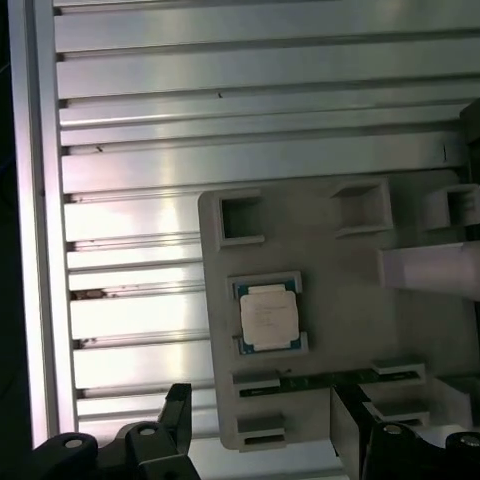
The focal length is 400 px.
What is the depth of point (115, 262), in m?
0.323
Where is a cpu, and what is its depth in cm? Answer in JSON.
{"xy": [267, 316], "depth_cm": 30.1}
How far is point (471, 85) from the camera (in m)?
0.334
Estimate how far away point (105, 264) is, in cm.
32.3
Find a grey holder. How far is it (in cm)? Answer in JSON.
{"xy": [339, 230], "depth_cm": 30.9}
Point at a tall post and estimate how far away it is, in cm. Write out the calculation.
Location: (454, 269)
Edge pixels: (456, 243), (461, 296)
Size in pixels = √((461 - 456)² + (296 - 243)²) = 53 px
Actual size ≈ 2.8 cm
Depth = focal length × actual size / size in pixels = 400 × 2.8 / 53 = 21.1 cm
